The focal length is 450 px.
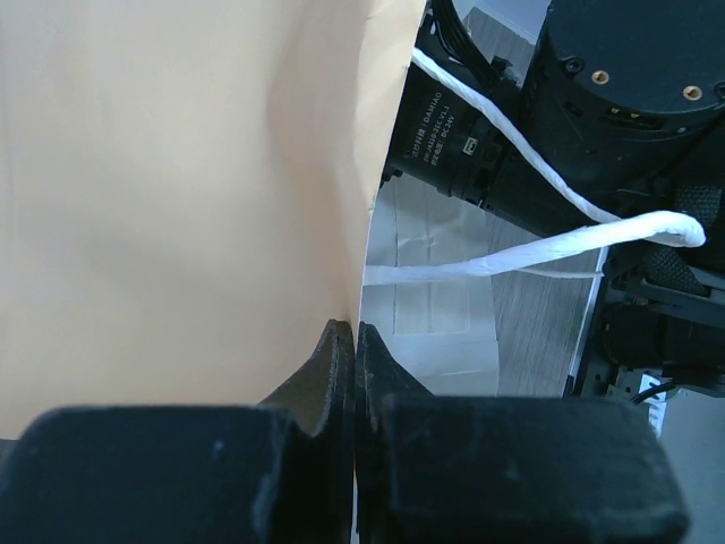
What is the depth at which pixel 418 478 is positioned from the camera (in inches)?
1.22

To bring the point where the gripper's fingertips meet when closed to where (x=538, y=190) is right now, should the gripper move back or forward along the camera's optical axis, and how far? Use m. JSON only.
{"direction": "forward", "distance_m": 0.038}

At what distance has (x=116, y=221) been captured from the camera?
9.29 inches

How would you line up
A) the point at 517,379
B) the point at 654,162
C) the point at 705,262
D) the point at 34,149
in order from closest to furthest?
the point at 654,162, the point at 705,262, the point at 34,149, the point at 517,379

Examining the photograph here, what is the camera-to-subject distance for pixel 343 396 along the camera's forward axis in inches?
3.38

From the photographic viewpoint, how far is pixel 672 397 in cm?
46.1

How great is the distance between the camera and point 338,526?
2.92 inches

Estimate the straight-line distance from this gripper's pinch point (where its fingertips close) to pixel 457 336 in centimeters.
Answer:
25.4

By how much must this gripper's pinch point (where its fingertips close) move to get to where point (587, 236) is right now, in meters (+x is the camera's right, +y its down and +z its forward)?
(0.079, -0.031, 0.001)

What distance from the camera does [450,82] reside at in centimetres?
18.6

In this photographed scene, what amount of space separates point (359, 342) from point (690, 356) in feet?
1.16

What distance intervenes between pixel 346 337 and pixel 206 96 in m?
0.17

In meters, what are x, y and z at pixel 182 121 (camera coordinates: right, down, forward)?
(-0.094, -0.079, 0.230)

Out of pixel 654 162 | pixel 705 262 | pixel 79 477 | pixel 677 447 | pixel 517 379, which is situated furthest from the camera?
pixel 677 447

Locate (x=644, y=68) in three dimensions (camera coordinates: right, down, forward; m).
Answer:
(0.078, -0.057, 0.123)

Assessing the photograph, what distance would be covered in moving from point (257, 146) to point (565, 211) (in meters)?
0.15

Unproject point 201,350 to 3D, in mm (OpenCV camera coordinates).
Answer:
(-89, 42, 242)

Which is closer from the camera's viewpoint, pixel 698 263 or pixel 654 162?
pixel 654 162

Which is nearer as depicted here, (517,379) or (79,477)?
(79,477)

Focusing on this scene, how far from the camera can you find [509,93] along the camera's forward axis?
18.9 cm

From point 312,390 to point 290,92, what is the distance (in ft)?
0.57

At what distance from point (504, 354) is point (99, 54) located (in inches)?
14.88

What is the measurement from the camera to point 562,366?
17.07 inches

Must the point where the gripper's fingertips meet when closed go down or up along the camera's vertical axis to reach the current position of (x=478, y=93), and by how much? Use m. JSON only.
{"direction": "up", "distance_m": 0.095}

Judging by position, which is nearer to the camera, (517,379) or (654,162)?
(654,162)

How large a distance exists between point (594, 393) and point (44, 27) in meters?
0.50

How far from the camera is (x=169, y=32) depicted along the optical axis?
227mm
